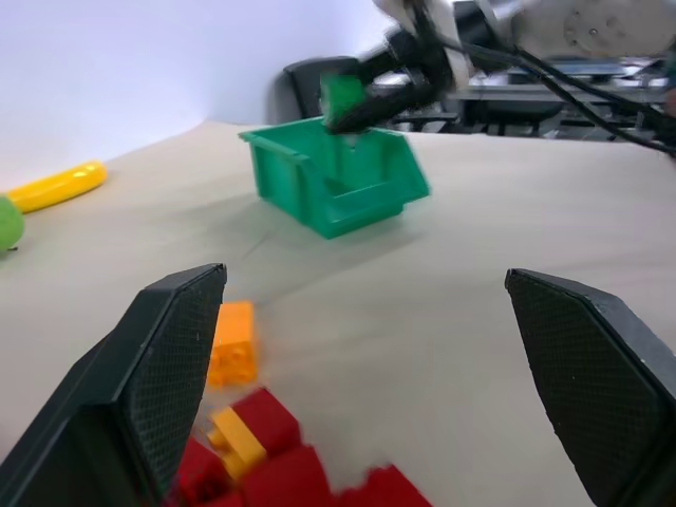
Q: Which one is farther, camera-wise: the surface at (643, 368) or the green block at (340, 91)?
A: The green block at (340, 91).
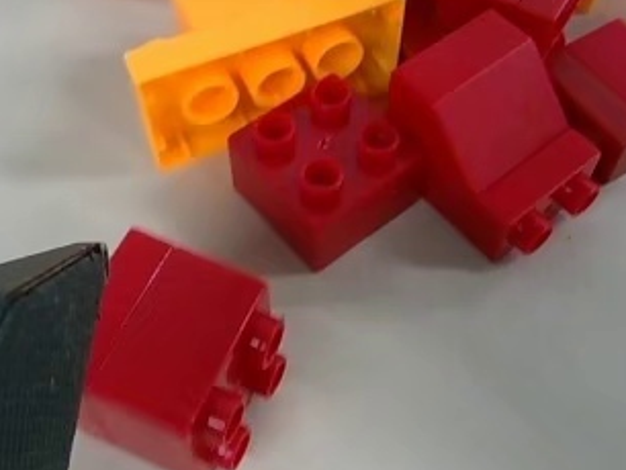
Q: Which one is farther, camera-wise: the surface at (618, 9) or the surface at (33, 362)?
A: The surface at (618, 9).
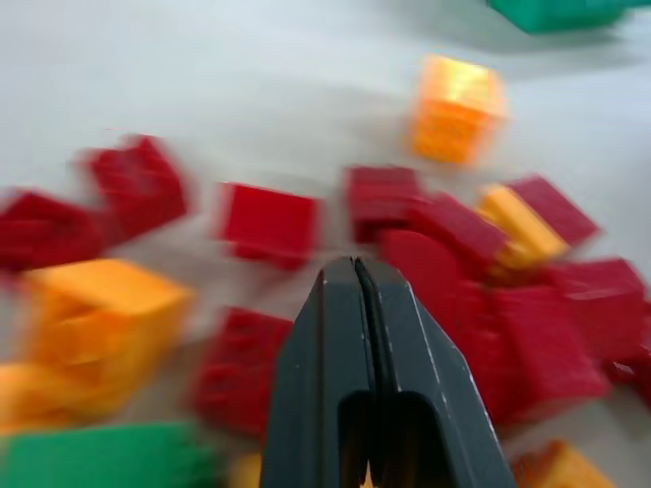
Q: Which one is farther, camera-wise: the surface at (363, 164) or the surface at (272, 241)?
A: The surface at (363, 164).
